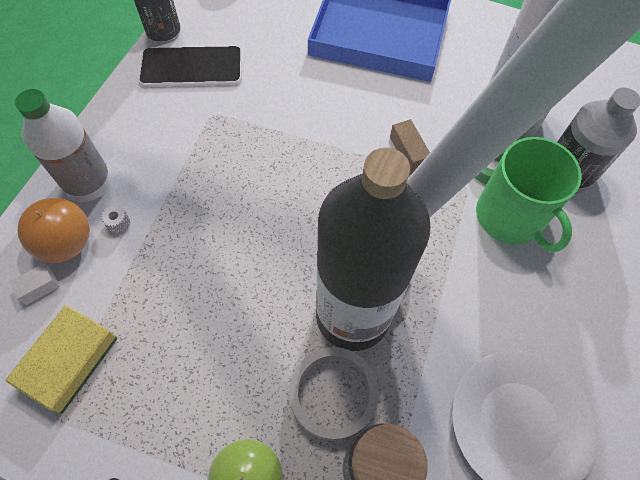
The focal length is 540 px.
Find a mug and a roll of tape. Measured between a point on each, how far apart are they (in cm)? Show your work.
Mug: pixel (535, 179), depth ~ 67.3 cm
Roll of tape: pixel (349, 360), depth ~ 58.4 cm
Offset in the image plane ~ 31.6 cm
Depth offset = 67.3 - 58.4 = 8.9 cm
Total distance = sqrt(offset in the image plane**2 + depth offset**2) = sqrt(31.6**2 + 8.9**2) = 32.8 cm
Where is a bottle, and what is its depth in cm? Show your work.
Pixel: (368, 250)
Edge pixels: (317, 248), (424, 250)
Size in pixels = sqrt((424 - 317)**2 + (250 - 248)**2) = 107 px
Real size ~ 8.3 cm
Distance = focal length * real size / size in pixels = 540 * 8.3 / 107 = 41.9 cm
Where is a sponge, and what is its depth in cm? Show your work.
Pixel: (62, 359)
Edge pixels: (36, 340), (88, 378)
Size in pixels = sqrt((88 - 36)**2 + (378 - 340)**2) = 64 px
Real size ~ 6.8 cm
Distance = focal length * real size / size in pixels = 540 * 6.8 / 64 = 57.4 cm
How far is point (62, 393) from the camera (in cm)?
55.5
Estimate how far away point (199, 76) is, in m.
0.768
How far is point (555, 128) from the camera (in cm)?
74.8
